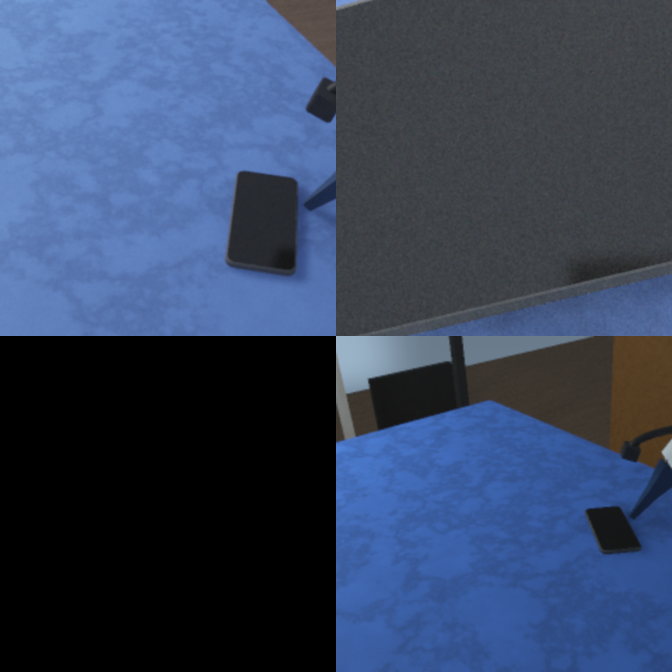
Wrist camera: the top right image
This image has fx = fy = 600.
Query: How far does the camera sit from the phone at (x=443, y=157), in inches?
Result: 4.6 in
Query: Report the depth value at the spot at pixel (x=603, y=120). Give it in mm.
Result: 112 mm
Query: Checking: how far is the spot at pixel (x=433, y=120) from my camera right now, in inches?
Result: 4.7 in
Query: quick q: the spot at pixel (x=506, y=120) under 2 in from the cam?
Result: no
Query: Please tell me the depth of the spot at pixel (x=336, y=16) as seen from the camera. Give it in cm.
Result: 12.7 cm
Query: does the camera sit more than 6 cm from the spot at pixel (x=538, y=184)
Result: yes
